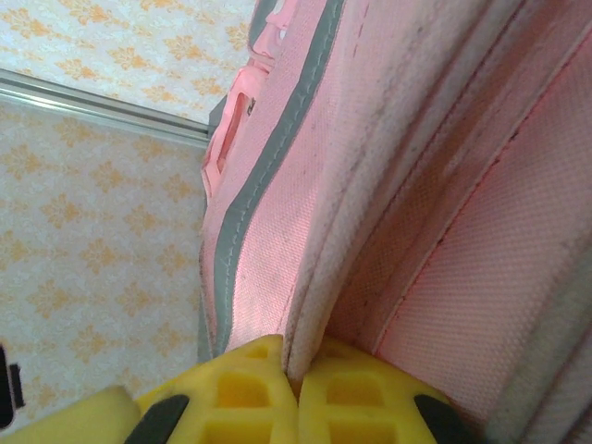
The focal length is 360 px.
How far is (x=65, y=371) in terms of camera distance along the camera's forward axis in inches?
21.90

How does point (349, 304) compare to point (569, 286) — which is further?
point (349, 304)

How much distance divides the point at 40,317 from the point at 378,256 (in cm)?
65.0

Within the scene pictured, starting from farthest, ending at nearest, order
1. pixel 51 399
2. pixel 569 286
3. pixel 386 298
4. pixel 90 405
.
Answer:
1. pixel 51 399
2. pixel 90 405
3. pixel 386 298
4. pixel 569 286

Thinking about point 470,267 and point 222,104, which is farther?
point 222,104

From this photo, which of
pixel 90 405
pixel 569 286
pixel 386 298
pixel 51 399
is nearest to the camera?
pixel 569 286

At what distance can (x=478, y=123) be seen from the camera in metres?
0.06

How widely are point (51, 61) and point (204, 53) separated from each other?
0.781ft

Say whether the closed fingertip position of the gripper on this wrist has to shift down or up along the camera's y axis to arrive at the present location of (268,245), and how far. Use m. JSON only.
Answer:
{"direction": "up", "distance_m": 0.027}

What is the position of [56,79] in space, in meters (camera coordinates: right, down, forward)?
(-0.396, -0.228, 0.583)

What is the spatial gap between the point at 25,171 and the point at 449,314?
0.70 m

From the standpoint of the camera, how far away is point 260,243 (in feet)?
0.36

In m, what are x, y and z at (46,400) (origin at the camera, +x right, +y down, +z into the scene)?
(-0.380, 0.273, 0.538)

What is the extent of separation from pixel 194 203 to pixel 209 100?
0.20 m

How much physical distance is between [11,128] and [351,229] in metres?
0.71

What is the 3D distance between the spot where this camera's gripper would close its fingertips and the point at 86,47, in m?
0.59

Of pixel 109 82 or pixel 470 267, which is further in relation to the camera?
pixel 109 82

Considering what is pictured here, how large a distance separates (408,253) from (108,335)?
65.4 centimetres

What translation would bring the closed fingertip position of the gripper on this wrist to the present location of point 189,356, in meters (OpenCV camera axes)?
(-0.204, 0.218, 0.568)

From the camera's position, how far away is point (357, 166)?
0.203ft

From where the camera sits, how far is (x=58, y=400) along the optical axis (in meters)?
0.55

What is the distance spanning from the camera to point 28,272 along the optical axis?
552 mm

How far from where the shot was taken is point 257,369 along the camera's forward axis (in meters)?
0.07

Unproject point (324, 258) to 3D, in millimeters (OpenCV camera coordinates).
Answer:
(4, 7, 65)

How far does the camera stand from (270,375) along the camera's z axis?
0.07 metres

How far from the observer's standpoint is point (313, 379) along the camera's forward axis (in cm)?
6.8

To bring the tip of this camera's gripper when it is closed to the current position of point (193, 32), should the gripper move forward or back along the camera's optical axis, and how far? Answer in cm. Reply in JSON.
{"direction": "forward", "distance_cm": 38.8}
